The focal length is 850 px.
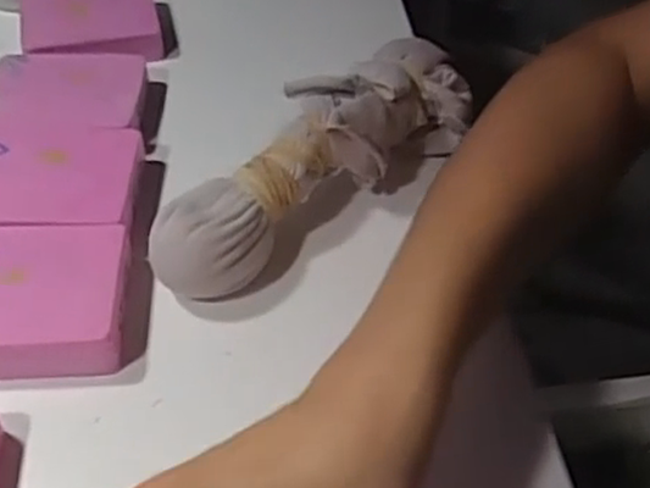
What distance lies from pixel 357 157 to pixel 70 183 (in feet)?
0.393

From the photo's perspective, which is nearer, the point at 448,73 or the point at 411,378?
the point at 411,378

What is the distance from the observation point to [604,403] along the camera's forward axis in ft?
1.179

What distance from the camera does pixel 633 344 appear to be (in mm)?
1030

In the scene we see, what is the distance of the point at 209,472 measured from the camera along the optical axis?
220mm

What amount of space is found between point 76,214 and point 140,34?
13.1cm

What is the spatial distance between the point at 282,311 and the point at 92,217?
85 millimetres

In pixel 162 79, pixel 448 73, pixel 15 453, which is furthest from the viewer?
pixel 162 79

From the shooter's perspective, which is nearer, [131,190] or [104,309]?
[104,309]

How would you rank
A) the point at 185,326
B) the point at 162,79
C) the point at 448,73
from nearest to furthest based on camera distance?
the point at 185,326 < the point at 448,73 < the point at 162,79

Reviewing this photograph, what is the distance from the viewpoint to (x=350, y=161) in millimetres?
356

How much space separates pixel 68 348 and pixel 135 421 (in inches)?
1.38

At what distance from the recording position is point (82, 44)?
1.392 ft

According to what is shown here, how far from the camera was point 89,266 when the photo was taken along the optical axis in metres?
0.324

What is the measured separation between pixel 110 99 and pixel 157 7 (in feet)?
0.334

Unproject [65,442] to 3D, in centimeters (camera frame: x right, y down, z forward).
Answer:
(-9.0, 6.9, 29.8)

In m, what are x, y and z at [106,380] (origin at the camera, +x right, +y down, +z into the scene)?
(-0.080, 0.050, 0.315)

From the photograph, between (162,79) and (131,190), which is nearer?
(131,190)

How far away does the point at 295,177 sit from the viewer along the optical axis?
341mm

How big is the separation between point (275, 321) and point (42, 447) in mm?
96

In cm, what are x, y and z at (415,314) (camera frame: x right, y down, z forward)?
(2.6, 2.0, 24.1)

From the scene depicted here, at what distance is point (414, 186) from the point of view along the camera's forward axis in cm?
38.6

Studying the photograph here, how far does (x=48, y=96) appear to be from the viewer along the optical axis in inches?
15.62
